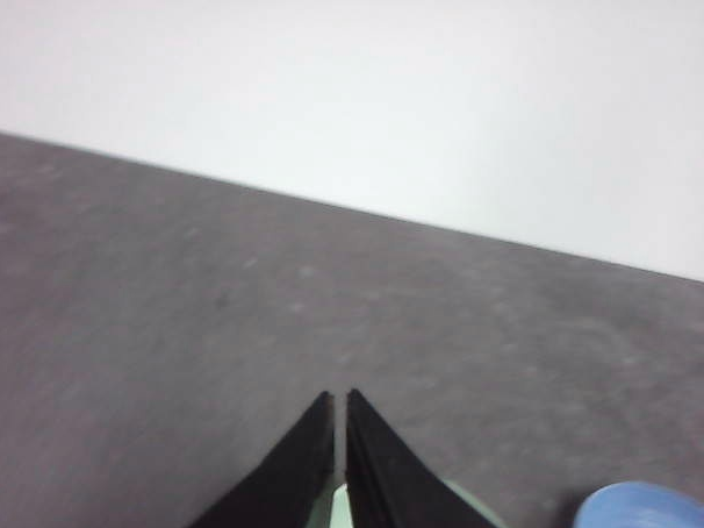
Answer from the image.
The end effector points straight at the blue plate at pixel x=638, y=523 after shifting 23.6 centimeters right and 25.9 centimeters down.
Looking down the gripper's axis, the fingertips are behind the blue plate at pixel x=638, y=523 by 22.2 centimeters.
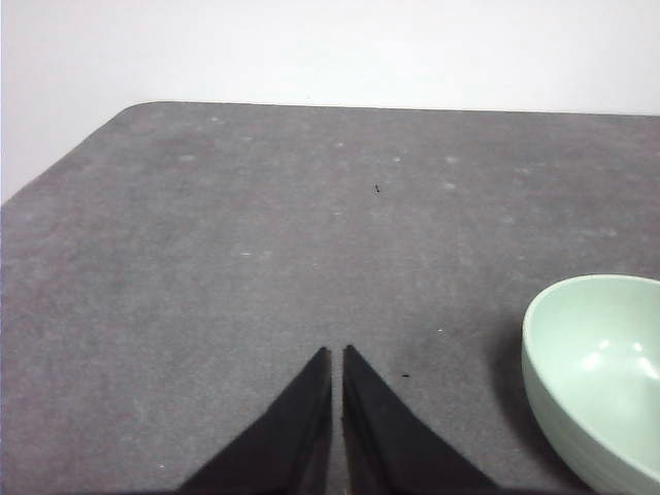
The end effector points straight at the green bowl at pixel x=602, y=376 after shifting 15.5 centimeters right and 9.7 centimeters down.
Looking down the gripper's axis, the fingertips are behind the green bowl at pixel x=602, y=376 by 12.8 centimeters.
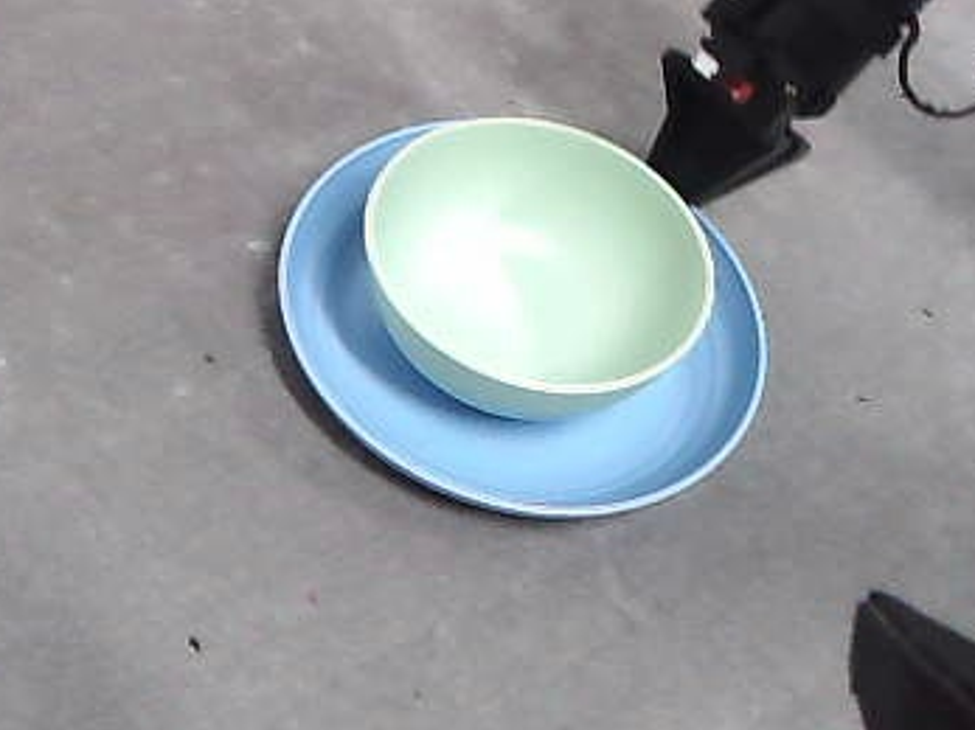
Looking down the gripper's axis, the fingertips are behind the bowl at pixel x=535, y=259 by 42.0 centimeters.
